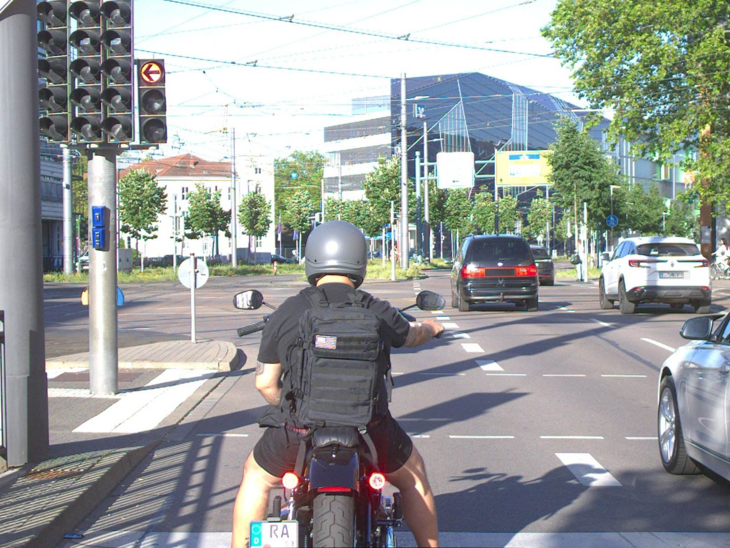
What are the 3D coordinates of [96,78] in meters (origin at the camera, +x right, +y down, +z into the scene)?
(-2.54, -1.83, 14.81)

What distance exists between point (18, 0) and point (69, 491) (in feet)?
10.0

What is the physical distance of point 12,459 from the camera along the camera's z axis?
946 centimetres

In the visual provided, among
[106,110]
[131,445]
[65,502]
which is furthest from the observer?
[106,110]

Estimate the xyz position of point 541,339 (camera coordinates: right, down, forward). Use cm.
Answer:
(275, 100, 2431)

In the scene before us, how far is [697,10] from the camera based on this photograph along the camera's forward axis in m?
62.3

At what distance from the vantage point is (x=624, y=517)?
8788 millimetres

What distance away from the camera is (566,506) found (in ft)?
30.2

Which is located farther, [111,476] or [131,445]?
[131,445]

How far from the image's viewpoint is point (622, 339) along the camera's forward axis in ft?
79.1

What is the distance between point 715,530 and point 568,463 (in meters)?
2.54

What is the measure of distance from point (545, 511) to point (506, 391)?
7.21m

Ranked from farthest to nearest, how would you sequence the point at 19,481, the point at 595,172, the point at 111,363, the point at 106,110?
the point at 595,172
the point at 111,363
the point at 106,110
the point at 19,481

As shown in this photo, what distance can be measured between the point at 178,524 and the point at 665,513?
2.78m

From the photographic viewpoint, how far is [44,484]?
9.09 meters

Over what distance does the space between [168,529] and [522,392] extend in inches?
322

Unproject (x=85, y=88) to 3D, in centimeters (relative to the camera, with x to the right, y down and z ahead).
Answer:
(-268, -176, 1499)

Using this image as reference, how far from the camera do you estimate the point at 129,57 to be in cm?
1470

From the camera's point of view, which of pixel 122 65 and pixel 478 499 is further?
pixel 122 65

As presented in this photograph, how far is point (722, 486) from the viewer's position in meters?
9.86

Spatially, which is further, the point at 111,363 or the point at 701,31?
the point at 701,31

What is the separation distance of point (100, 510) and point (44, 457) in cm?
117

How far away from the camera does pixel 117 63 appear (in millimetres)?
14792
